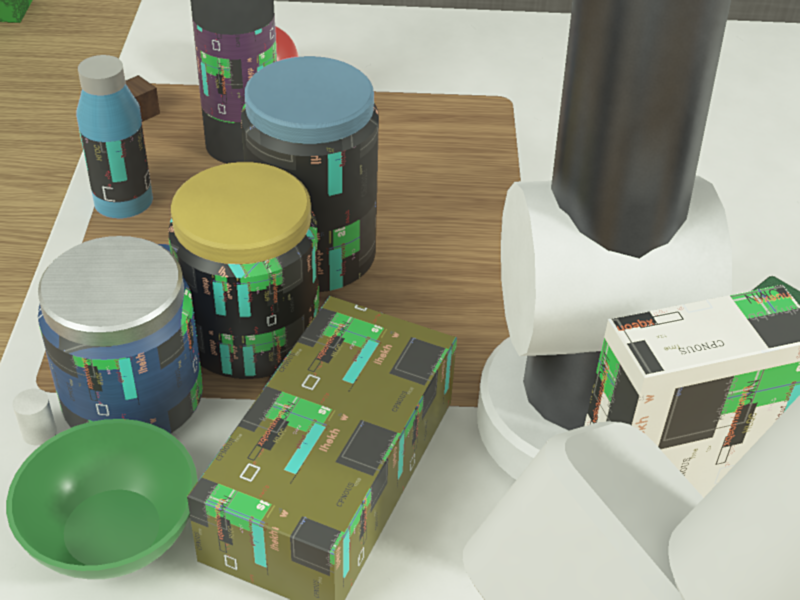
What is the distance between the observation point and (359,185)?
2.381 feet

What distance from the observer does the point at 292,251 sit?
26.10 inches

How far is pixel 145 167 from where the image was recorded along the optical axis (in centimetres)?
81.9

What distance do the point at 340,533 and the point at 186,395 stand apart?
0.157 meters

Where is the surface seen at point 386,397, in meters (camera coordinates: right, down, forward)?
(-0.008, 0.054, 0.631)

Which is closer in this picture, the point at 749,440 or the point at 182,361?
the point at 749,440

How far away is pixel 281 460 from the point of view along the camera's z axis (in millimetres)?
596

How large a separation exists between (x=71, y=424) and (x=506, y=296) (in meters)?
0.269

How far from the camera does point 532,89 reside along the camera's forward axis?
974 millimetres

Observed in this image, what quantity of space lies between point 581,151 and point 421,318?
0.815ft

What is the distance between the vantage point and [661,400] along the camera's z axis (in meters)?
0.496

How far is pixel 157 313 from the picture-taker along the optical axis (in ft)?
2.028

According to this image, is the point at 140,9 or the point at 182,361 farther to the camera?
the point at 140,9

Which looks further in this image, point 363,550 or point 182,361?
point 182,361

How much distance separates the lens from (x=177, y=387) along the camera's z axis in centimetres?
65.9

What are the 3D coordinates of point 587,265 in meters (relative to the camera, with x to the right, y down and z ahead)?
(0.093, -0.017, 0.560)

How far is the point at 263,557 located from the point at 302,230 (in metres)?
0.191
